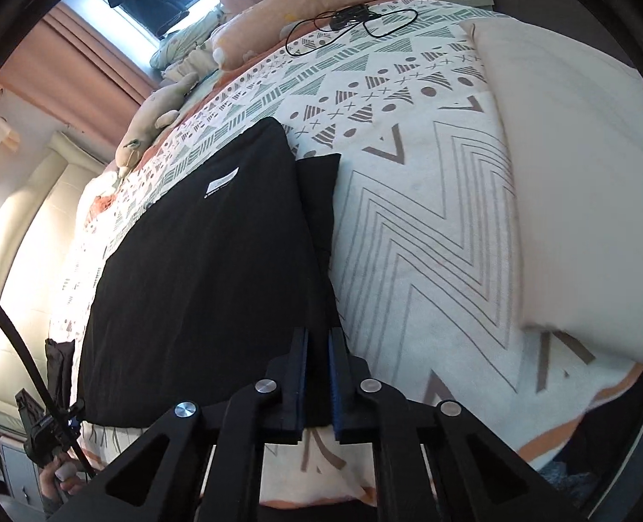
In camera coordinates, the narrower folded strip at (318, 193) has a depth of 7.6 inches.
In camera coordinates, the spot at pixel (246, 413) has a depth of 2.6 inches.
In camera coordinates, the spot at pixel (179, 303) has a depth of 7.9 inches.
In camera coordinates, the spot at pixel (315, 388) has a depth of 4.7 inches.
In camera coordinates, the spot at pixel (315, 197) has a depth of 7.6 inches.
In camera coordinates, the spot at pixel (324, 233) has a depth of 6.9 inches.
